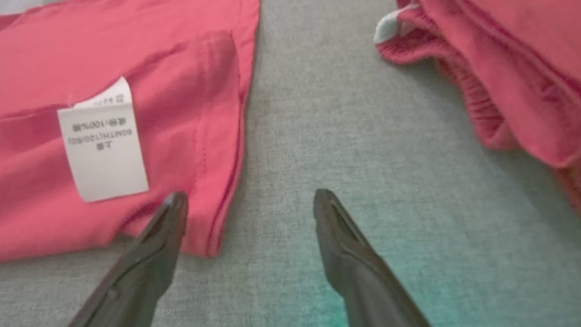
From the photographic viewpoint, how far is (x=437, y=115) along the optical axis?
15.1 centimetres

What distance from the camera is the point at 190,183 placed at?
0.12m

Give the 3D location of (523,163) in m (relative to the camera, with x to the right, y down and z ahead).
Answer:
(0.092, 0.000, 0.136)

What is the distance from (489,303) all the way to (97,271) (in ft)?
0.45

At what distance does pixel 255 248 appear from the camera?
0.11 m

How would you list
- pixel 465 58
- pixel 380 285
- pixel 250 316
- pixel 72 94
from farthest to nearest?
pixel 72 94 → pixel 465 58 → pixel 250 316 → pixel 380 285

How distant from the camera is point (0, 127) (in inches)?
5.23

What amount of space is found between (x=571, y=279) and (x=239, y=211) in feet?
0.38

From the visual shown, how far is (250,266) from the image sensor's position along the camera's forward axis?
11.0 centimetres

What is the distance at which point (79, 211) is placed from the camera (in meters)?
0.11

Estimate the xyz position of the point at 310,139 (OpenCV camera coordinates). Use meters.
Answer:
(0.008, -0.011, 0.142)

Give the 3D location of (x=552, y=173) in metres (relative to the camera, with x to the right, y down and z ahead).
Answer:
(0.101, 0.004, 0.133)

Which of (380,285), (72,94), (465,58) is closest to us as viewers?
(380,285)

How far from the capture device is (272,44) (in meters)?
0.18

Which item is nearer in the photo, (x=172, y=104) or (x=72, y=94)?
(x=172, y=104)

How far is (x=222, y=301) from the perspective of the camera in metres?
0.10

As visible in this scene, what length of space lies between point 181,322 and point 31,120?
119 mm

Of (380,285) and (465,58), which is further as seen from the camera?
(465,58)

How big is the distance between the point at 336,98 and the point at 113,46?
149 millimetres

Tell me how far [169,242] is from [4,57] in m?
0.23

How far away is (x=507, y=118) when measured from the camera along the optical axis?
11.5 cm

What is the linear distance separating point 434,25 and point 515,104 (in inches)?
1.94

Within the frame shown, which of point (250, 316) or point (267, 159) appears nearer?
point (250, 316)
